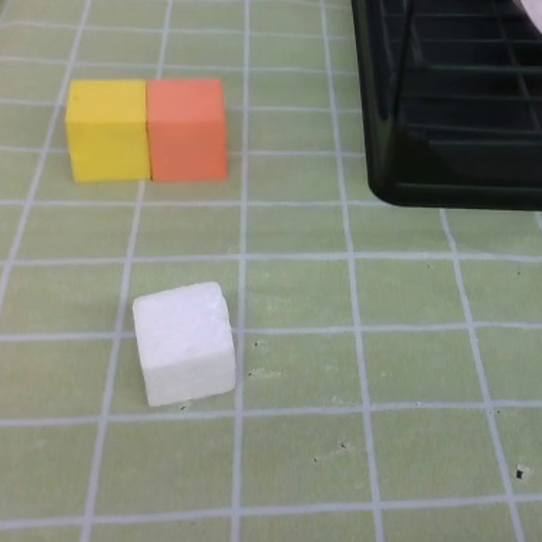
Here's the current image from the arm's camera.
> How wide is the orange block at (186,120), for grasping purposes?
3.5 cm
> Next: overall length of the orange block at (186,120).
5.0 cm
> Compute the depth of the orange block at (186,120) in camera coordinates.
41.1 cm
